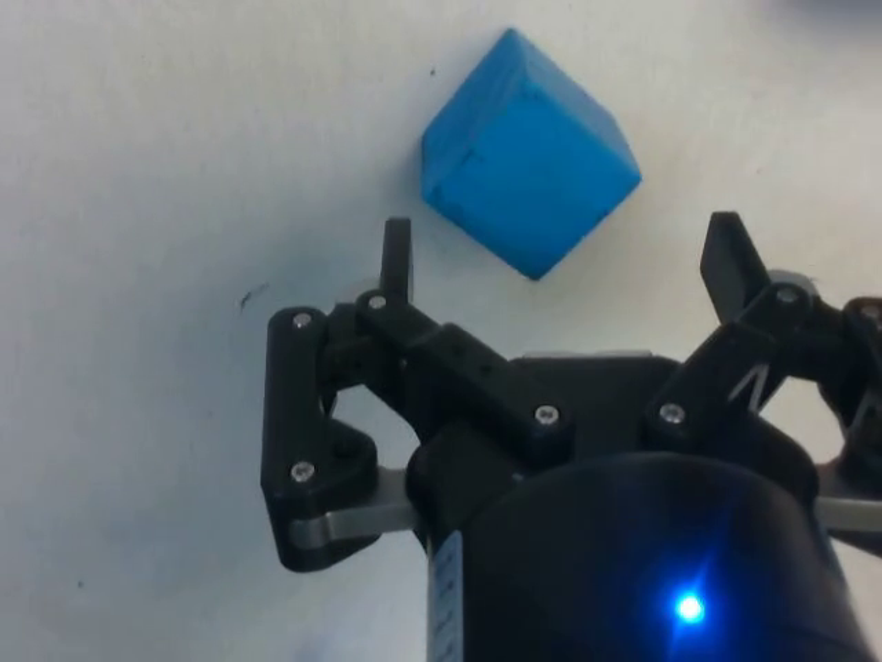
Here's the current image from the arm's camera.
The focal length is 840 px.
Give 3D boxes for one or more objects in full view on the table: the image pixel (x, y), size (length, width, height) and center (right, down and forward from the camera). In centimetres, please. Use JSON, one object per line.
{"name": "blue cube", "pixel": [525, 162], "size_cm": [4.9, 4.8, 5.6], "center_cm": [2.7, -6.0, 27.3]}

